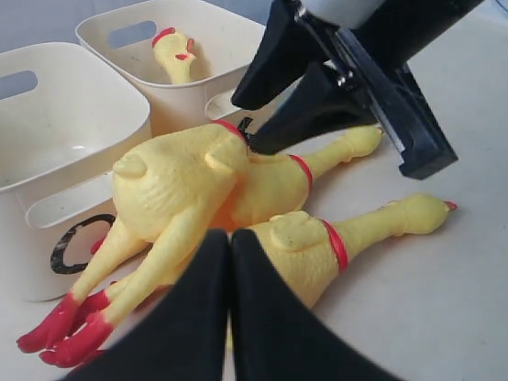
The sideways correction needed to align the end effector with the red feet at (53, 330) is 11.4 cm left.
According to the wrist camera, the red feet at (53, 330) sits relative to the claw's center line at 14.9 cm down.
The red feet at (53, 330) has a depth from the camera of 29.7 cm.
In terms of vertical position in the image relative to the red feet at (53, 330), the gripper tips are further up.
